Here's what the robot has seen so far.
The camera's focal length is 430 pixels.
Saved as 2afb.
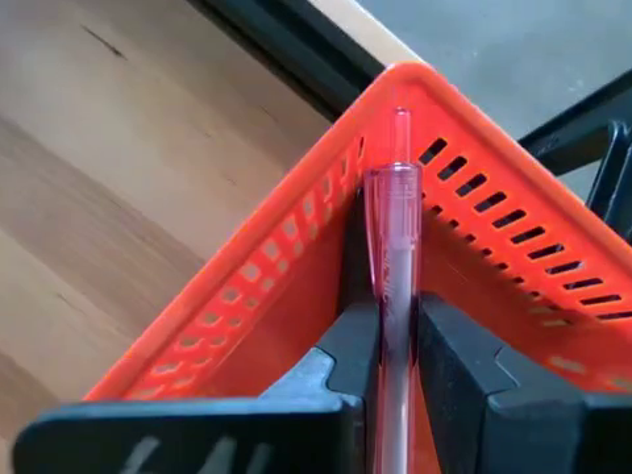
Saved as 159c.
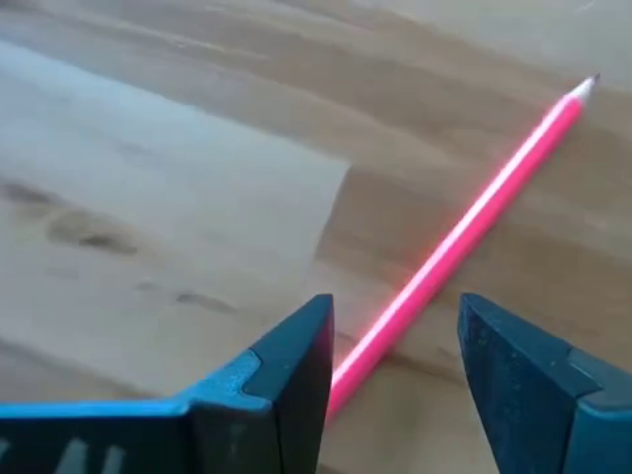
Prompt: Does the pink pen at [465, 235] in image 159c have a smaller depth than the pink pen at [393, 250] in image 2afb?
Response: No

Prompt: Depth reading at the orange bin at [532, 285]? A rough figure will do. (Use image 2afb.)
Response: Approx. 129 mm

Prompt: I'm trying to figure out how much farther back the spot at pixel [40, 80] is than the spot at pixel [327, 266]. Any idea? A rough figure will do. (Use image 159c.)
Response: Approx. 25 mm

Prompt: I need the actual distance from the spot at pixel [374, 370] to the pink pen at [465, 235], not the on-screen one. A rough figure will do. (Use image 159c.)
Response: Approx. 51 mm

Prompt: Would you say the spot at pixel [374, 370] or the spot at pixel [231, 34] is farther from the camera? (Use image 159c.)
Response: The spot at pixel [231, 34]

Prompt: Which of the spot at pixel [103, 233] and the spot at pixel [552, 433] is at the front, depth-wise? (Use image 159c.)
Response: The spot at pixel [552, 433]

